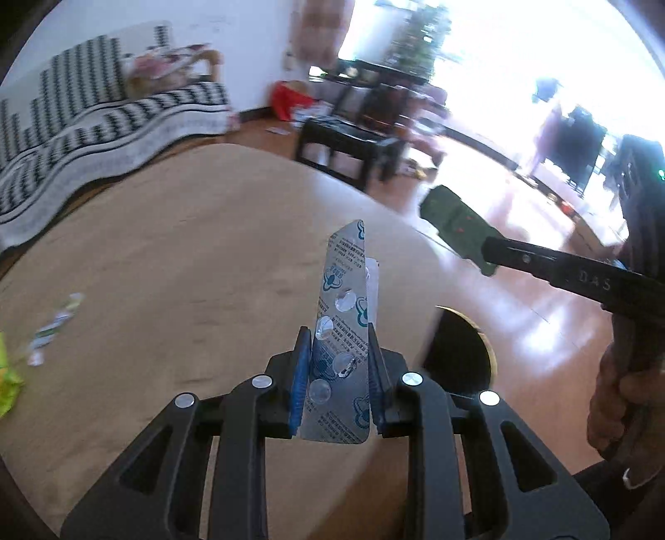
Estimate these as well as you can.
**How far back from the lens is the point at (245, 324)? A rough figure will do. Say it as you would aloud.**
Twenty-one centimetres.

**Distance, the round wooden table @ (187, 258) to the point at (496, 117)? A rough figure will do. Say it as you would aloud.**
Three hundred thirty-three centimetres.

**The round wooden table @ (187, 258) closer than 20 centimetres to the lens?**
No.

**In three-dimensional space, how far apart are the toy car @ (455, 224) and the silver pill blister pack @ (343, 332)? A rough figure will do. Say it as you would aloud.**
Twelve centimetres.

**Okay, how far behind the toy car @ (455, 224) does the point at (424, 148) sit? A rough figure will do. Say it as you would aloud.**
One hundred thirty-six centimetres.

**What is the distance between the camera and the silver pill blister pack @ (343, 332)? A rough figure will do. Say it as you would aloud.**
Eleven centimetres.

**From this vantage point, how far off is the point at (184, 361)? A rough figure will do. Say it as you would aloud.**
Seventeen centimetres.

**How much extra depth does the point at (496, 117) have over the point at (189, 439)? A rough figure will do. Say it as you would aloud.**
Two hundred eleven centimetres.

